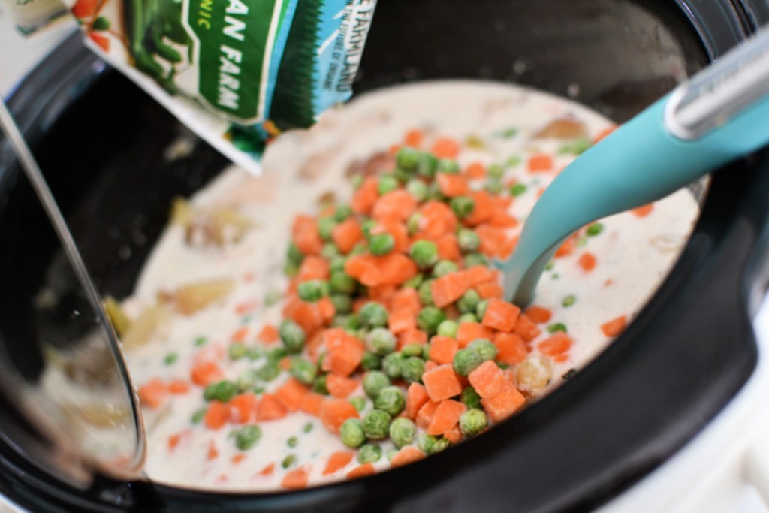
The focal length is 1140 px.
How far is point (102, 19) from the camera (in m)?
0.370
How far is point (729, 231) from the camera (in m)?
0.291
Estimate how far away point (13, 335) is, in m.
0.368
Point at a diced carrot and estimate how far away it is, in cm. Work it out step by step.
Pixel: (503, 402)
Endpoints: (487, 414), (517, 390)
Size in pixels = √((517 - 487)² + (414 - 390)²) = 38 px
True size ≈ 1.1 cm
Distance from the camera = focal length · true size / size in pixels = 1140 · 1.1 / 38 = 33.0 cm
